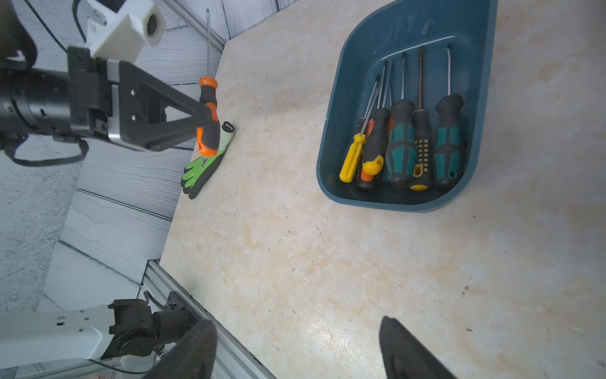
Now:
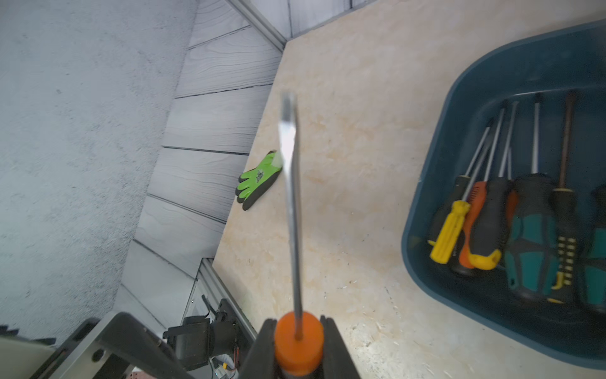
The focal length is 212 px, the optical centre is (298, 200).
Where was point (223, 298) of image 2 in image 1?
[172, 291]
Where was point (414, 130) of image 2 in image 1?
[329, 95]
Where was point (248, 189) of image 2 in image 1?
[193, 177]
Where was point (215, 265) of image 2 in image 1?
[162, 262]
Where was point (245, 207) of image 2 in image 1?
[192, 196]
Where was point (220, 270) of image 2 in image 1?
[168, 266]
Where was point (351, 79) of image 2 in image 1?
[281, 65]
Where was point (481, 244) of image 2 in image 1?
[369, 153]
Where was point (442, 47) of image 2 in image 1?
[344, 30]
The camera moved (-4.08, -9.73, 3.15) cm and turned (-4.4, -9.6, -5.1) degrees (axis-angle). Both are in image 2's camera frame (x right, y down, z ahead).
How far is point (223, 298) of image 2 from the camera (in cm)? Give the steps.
Match in image 1: (172, 291)
Lens distortion: small, but non-square pixels can throw off triangulation
Estimated depth ≈ 54.4 cm
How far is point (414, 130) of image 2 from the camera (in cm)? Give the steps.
Match in image 1: (329, 95)
Lens distortion: small, but non-square pixels can throw off triangulation
Estimated depth ≈ 31.8 cm
